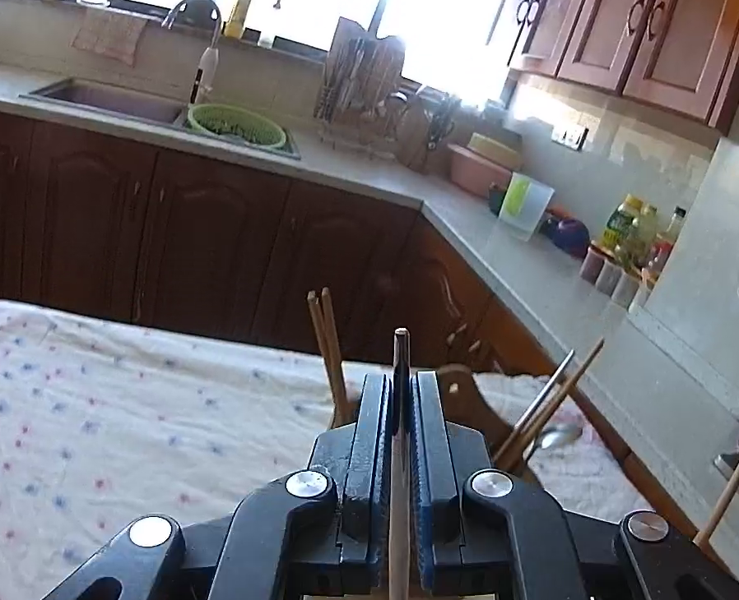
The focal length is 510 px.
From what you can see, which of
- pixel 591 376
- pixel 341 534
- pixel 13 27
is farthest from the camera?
pixel 13 27

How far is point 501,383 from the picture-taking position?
700 millimetres

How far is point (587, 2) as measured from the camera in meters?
1.179

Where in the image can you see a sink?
[115,99]

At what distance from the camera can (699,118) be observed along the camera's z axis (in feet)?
2.720

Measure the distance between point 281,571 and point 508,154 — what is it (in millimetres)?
1812

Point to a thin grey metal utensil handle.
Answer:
(397,542)

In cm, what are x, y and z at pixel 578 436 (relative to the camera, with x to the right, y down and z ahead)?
(28.5, 19.3, 64.2)

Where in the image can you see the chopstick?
(736, 480)

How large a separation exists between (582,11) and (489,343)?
3.291 ft

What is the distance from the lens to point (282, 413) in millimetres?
511

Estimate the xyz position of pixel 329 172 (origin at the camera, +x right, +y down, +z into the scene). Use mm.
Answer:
(-107, -335, 1308)

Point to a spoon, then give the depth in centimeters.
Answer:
(561, 436), 63.2 centimeters

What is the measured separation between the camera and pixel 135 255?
1259 millimetres

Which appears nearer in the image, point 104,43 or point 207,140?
point 207,140

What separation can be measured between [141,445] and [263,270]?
98.8 centimetres

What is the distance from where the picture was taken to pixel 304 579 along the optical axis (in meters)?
0.071

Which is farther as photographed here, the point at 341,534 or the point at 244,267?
the point at 244,267

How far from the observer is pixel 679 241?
3.020ft

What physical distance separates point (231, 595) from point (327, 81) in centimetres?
163.1

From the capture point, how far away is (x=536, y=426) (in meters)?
0.351

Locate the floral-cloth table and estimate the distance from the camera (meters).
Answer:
(90, 443), 0.383 meters
